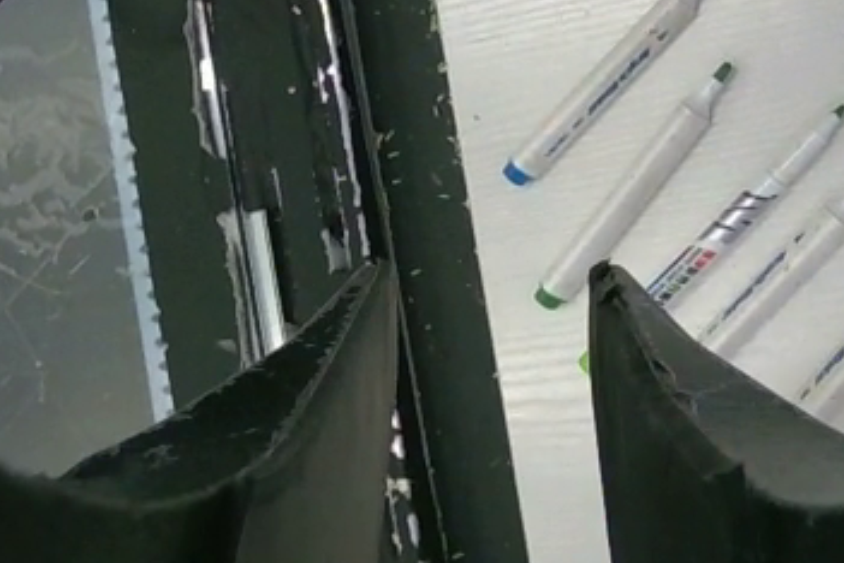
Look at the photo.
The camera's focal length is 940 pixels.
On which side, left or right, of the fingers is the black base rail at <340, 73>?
left

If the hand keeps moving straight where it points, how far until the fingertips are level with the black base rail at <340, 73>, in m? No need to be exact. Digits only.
0.20

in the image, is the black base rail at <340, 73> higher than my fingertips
yes

